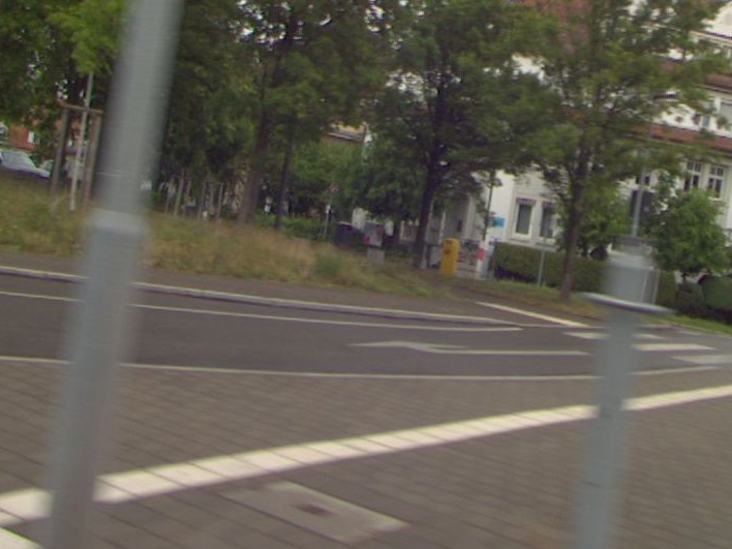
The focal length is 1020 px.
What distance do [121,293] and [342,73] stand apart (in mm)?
17701

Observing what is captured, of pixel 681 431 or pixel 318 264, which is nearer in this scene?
pixel 681 431

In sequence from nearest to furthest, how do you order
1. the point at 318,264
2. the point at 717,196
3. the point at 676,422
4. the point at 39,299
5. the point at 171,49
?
1. the point at 171,49
2. the point at 676,422
3. the point at 39,299
4. the point at 318,264
5. the point at 717,196

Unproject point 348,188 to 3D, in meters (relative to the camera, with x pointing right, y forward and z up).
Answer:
(-0.77, 48.08, 3.95)

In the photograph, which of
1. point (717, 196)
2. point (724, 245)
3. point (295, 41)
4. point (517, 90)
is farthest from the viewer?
point (717, 196)

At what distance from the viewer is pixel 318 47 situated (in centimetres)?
1980

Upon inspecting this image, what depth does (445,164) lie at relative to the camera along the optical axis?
93.8ft

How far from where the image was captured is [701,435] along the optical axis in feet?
28.4

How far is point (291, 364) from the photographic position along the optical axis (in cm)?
992

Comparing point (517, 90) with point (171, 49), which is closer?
point (171, 49)

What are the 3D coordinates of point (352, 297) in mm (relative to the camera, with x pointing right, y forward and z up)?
(-208, 17022, -351)

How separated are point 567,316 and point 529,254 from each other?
23618 mm

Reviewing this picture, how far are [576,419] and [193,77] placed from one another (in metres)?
28.4

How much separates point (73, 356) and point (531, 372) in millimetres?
5602

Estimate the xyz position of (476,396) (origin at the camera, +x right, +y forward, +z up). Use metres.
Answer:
(0.95, 8.79, -1.00)

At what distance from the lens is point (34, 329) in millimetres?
9699

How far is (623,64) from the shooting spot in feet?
70.7

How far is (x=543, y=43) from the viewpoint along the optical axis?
24796 mm

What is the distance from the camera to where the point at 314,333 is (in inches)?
498

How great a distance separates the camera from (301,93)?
1931 cm

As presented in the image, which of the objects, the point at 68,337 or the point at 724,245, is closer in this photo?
the point at 68,337

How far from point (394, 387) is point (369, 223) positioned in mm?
41882

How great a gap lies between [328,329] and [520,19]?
15588 mm
